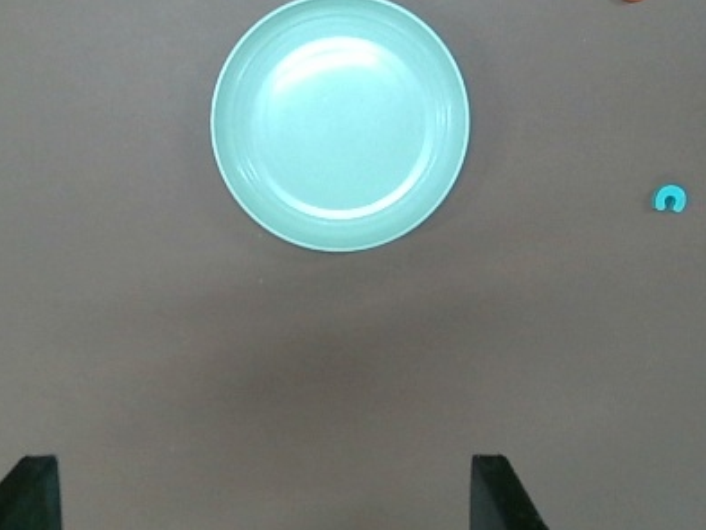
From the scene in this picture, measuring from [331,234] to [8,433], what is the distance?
1.072 feet

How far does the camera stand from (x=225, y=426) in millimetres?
597

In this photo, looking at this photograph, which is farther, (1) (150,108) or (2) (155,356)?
(2) (155,356)

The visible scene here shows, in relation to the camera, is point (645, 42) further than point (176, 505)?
No

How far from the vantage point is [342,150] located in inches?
21.50

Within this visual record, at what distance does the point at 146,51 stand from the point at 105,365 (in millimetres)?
261

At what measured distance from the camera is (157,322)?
574mm

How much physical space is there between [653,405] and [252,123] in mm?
411

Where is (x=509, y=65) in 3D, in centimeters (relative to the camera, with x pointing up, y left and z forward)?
(15.7, -12.3, 54.5)

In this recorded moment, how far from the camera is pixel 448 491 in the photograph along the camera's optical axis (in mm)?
621

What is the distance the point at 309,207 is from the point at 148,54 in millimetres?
175

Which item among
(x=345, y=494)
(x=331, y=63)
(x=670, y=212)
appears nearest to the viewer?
(x=331, y=63)

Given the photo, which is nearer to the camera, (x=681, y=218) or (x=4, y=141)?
(x=4, y=141)

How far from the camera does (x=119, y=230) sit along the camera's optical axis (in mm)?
556

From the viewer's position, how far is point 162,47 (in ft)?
1.724

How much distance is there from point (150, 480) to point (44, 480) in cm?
49.6

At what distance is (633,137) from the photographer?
56.3 cm

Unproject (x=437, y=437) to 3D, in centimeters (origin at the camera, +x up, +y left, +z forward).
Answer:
(-14.5, -7.1, 61.0)

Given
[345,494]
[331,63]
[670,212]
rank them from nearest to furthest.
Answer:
[331,63], [670,212], [345,494]

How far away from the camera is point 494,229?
57.4 centimetres

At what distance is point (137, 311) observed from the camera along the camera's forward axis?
1.875 ft

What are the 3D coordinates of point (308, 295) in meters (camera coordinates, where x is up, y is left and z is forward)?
(-0.024, 0.038, 0.576)

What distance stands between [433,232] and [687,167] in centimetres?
21.1
